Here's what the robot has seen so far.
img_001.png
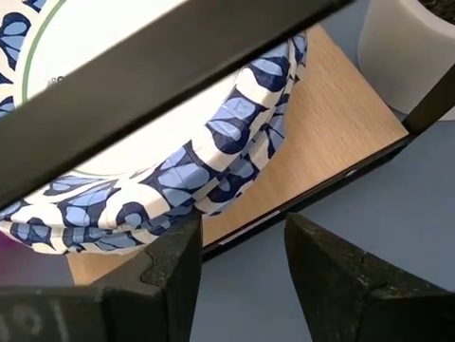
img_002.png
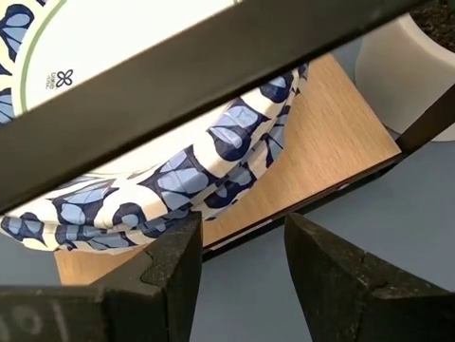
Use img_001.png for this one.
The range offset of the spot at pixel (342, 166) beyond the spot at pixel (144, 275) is 10.0 centimetres.
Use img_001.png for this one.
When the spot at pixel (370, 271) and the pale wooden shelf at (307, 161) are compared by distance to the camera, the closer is the spot at pixel (370, 271).
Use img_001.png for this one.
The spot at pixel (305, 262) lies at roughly 8.5 centimetres from the camera.
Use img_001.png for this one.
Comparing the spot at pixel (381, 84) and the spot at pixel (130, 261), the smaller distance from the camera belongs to the spot at pixel (130, 261).
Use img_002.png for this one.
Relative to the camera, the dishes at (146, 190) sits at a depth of 10.8 centimetres.
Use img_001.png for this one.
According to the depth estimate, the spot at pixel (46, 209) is 11.5 centimetres from the camera.
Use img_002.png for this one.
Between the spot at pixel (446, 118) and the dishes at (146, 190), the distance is 11.7 centimetres.
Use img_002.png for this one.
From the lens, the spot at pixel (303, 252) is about 8.6 centimetres away.
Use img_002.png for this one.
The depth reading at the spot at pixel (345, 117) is 17.5 centimetres.
